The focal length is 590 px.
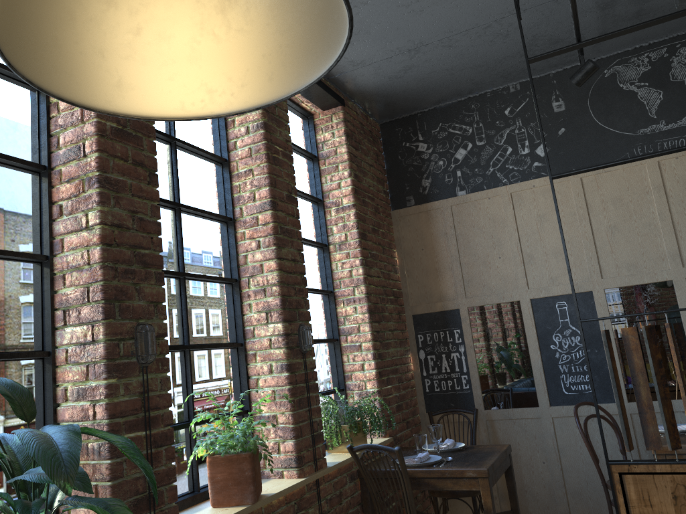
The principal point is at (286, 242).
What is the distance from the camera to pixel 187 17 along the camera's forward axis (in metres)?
1.14

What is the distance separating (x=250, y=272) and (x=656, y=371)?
1.90m

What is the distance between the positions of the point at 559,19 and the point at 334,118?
63.2 inches

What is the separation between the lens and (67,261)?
210 cm

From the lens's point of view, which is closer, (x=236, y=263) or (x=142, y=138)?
(x=142, y=138)

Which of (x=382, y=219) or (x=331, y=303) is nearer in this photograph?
(x=331, y=303)

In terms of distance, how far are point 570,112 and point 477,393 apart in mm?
2204

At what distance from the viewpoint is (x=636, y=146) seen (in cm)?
414

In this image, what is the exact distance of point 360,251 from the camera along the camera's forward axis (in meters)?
4.19

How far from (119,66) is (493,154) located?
158 inches

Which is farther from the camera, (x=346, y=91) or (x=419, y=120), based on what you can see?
(x=419, y=120)

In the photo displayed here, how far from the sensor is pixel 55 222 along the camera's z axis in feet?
7.07

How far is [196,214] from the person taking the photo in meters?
3.03

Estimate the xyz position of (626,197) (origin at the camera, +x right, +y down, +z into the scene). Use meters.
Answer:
(2.36, -0.31, 4.12)

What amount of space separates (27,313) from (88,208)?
420 millimetres

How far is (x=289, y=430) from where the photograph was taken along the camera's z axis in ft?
9.63

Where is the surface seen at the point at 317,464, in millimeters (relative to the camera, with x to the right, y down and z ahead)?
(158, 1142, 3028)

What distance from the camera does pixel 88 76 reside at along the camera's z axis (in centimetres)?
107

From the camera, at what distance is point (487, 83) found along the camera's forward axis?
4576mm

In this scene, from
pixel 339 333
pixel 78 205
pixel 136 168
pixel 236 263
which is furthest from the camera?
pixel 339 333

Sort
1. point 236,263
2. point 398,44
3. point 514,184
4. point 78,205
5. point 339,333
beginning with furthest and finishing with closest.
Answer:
1. point 514,184
2. point 339,333
3. point 398,44
4. point 236,263
5. point 78,205

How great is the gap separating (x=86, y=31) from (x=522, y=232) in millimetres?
3990

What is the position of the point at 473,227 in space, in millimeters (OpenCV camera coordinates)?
(1457, -108, 4601)
